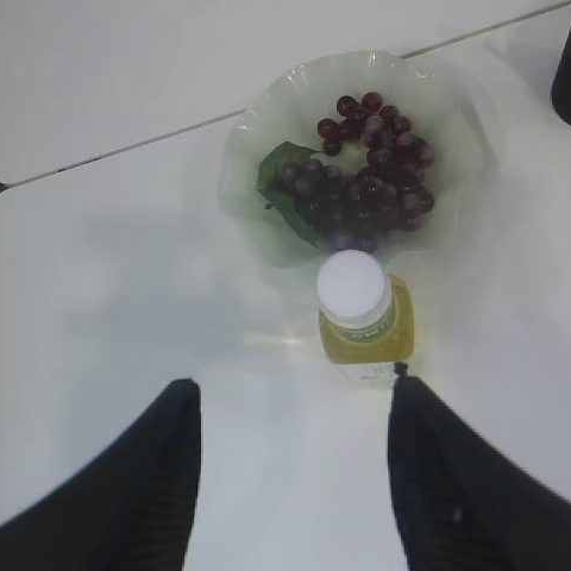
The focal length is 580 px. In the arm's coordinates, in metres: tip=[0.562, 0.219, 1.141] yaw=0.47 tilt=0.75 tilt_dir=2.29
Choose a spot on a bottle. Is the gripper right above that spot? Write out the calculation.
Bottle: at (365, 303)
Going straight down, the gripper lands at: (392, 468)
Offset right in the image ≈ 0.002 m
Offset up in the image ≈ 0.076 m
Image right, in the arm's axes = (cos(yaw), sin(yaw)) = (cos(0.47), sin(0.47)) = (0.892, 0.453)
Image up, in the arm's axes = (-sin(yaw), cos(yaw)) = (-0.453, 0.892)
Move = offset right · image right + offset up · image up = 0.002 · (0.892, 0.453) + 0.076 · (-0.453, 0.892) = (-0.033, 0.069) m
New position = tip + move = (0.562, 0.219) + (-0.033, 0.069) = (0.529, 0.288) m
Distance to move = √((-0.033)² + 0.069²) = 0.076 m
Lined up (within 0.02 m)? 0.076 ≥ 0.02, so no
